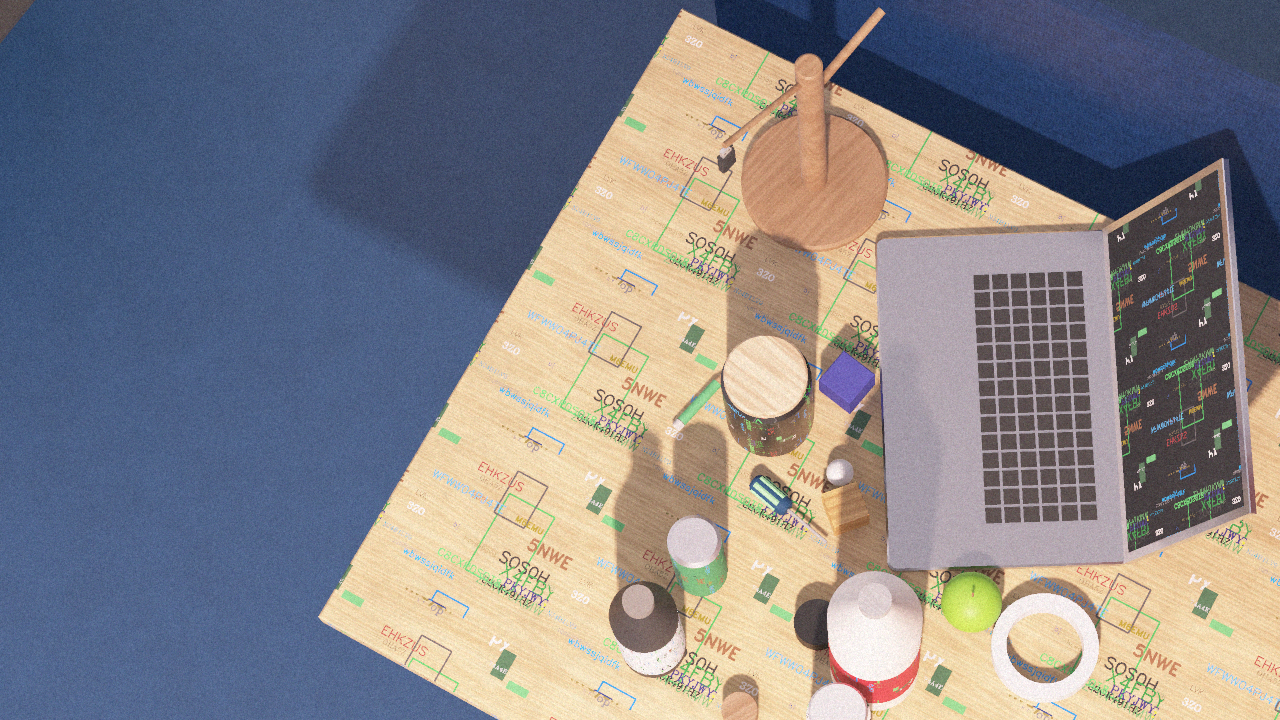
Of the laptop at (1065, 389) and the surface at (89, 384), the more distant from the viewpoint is the surface at (89, 384).
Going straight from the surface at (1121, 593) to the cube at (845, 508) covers 0.3 m.
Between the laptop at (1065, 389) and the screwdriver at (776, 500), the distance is 0.3 m.
